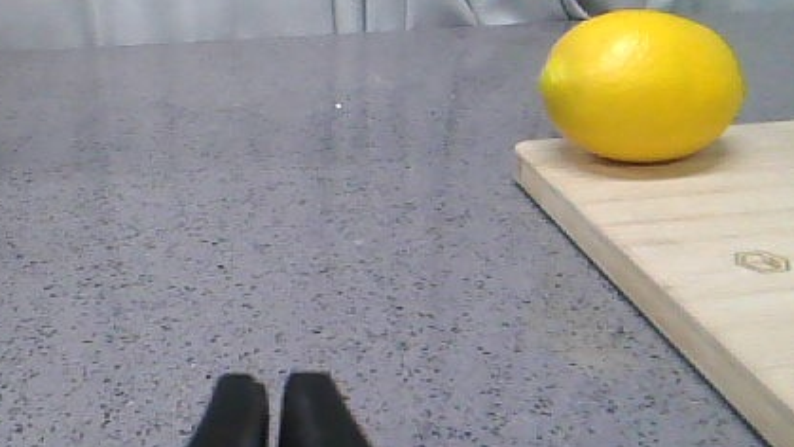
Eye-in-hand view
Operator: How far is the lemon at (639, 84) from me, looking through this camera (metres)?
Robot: 0.371 metres.
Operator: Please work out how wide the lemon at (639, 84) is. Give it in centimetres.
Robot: 8.2 centimetres.
